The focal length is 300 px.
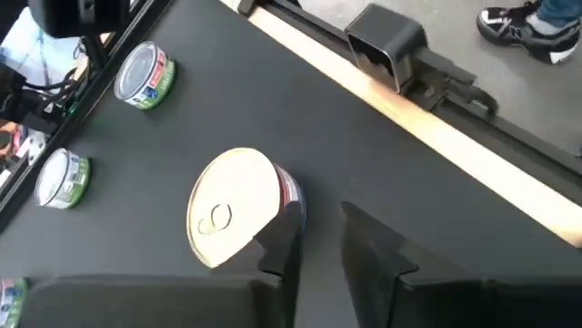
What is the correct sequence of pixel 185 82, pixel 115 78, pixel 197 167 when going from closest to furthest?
pixel 197 167
pixel 185 82
pixel 115 78

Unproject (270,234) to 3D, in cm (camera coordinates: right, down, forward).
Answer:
(-0.6, 1.8, 7.8)

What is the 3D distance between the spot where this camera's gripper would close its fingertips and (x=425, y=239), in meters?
0.096

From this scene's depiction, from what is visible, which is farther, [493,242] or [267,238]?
[493,242]

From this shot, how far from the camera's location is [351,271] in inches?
3.59

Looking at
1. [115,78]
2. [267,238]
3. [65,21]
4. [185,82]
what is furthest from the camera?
[115,78]

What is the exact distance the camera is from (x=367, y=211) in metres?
0.196

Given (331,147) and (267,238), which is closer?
(267,238)

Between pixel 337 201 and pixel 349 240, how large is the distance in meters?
0.121

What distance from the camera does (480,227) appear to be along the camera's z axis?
0.527 feet

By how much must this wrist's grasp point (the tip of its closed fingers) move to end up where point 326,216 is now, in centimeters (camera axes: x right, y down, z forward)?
(1.4, 1.6, 10.1)

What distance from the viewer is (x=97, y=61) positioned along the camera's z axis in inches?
18.63

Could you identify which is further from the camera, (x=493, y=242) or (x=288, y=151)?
(x=288, y=151)

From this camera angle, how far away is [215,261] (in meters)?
0.193

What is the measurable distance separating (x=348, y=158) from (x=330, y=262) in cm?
7.5

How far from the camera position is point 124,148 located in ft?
1.303

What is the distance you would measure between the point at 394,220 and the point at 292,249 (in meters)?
0.133

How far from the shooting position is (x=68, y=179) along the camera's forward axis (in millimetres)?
402

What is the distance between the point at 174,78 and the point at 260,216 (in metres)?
0.280

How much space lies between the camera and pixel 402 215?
0.604ft

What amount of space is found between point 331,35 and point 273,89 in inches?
2.78

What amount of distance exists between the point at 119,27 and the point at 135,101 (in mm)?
156

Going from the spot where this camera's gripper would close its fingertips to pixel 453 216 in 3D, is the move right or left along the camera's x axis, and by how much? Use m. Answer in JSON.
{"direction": "right", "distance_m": 0.082}

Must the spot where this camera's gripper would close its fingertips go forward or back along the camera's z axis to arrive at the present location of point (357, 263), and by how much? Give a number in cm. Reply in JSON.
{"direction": "back", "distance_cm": 2.5}

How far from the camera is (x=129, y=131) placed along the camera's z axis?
40.2 cm

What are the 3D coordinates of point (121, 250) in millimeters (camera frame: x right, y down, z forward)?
(-195, 94, 331)

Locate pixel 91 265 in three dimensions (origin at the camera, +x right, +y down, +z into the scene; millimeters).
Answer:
(-245, 119, 354)
